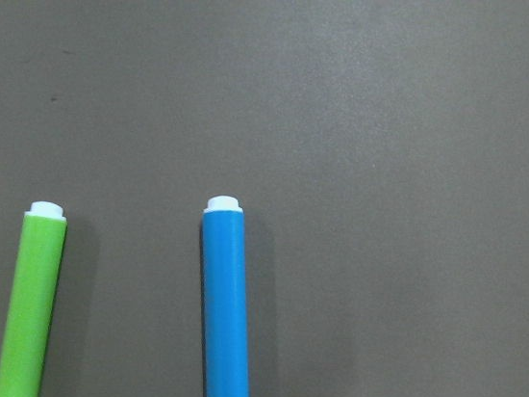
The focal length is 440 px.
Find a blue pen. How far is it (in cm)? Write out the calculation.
Position in the image: (222, 221)
Edges: (205, 329), (246, 328)
Apparent size = sqrt((246 - 205)^2 + (329 - 328)^2) = 41 px
True size: about 1.5 cm
Depth = focal length * true size / apparent size = 440 * 1.5 / 41 = 16.1 cm
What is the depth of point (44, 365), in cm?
17.5
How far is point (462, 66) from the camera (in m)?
0.184
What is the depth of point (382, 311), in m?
0.174
